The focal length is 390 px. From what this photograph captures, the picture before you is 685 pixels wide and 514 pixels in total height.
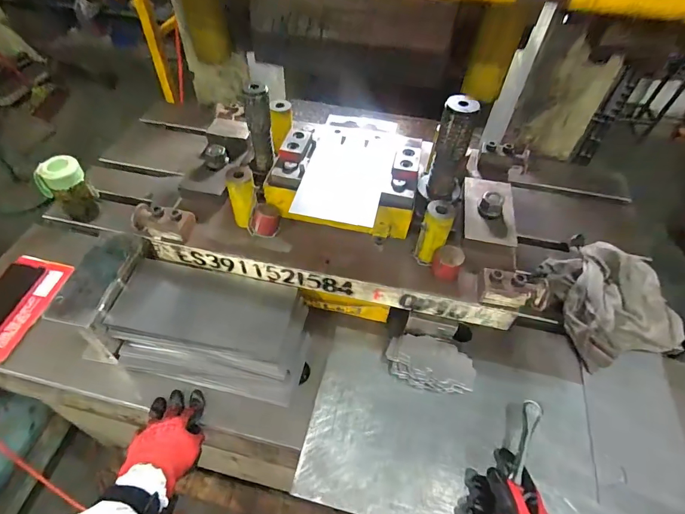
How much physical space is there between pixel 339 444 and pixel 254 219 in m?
0.36

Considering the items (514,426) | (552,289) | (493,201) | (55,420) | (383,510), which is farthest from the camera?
(55,420)

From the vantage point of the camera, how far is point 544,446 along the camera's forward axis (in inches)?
22.40

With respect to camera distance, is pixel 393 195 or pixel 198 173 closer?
pixel 393 195

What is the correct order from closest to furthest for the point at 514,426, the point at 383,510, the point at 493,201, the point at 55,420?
the point at 383,510, the point at 514,426, the point at 493,201, the point at 55,420

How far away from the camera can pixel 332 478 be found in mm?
536

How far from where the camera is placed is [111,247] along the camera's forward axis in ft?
1.95

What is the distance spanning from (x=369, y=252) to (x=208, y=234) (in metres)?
0.27

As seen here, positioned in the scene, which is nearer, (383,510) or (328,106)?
(383,510)

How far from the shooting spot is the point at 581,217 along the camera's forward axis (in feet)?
3.11

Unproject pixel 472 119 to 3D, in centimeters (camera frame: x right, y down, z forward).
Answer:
(17.7, -18.7, 54.0)

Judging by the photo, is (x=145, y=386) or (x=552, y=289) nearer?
(x=145, y=386)

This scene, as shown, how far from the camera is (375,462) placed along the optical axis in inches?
21.75

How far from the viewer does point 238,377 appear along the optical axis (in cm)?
60.1

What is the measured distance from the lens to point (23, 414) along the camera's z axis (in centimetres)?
116.8

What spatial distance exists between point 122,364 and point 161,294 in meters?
0.13

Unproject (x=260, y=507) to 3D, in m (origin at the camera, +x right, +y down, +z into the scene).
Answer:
(-0.241, 0.737, 1.152)

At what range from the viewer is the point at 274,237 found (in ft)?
2.06

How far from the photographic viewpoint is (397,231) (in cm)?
62.8

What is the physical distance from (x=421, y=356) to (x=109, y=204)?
736 mm

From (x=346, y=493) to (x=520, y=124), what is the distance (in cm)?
88.9

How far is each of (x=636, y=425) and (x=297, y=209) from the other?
0.59m

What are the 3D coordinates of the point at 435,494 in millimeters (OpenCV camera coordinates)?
(125, 319, 532)
